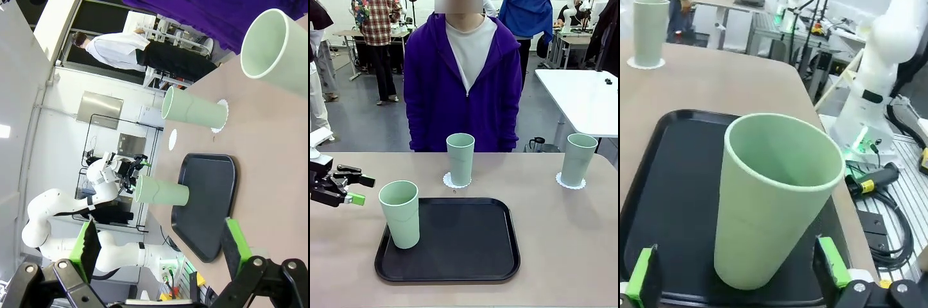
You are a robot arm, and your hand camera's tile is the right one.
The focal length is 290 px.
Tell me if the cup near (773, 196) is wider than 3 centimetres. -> yep
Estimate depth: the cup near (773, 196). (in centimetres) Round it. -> 16 centimetres.
